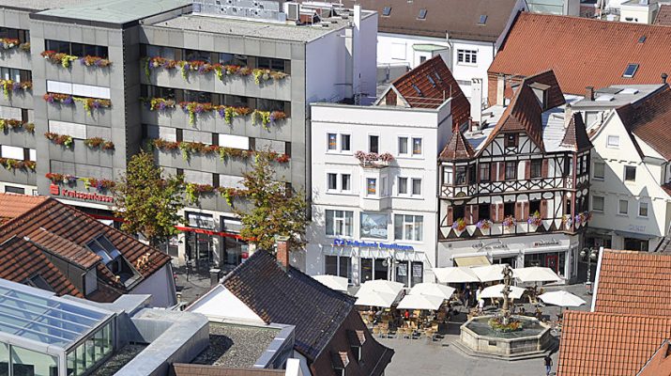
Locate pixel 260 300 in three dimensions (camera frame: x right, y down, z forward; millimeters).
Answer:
(-2685, 4011, 57281)

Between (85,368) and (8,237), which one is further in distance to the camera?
(8,237)

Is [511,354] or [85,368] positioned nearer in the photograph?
[85,368]

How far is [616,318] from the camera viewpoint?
56.2 meters

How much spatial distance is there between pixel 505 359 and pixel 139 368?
1539 inches

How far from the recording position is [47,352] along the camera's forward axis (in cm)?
4181

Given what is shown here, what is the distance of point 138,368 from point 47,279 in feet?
47.7

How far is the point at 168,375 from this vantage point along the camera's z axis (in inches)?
1731

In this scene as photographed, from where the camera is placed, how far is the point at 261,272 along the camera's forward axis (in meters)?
59.6

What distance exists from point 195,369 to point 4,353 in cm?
526

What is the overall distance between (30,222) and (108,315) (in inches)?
606

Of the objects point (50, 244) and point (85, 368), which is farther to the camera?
point (50, 244)

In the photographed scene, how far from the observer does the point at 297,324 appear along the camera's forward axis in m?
57.9

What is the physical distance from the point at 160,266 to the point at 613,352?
1845 centimetres

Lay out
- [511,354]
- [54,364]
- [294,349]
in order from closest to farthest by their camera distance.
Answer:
[54,364], [294,349], [511,354]

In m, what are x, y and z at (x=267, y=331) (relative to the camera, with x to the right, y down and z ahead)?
(-2.21, 4.69, 52.47)

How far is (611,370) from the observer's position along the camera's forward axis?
182ft

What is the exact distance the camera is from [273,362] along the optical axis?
48.5m

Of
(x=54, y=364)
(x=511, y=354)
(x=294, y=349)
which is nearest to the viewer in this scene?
(x=54, y=364)

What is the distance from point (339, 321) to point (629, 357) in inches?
444

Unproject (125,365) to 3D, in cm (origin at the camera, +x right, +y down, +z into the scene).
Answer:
(-577, 485, 4394)

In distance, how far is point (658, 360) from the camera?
54094 mm

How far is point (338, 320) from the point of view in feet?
199
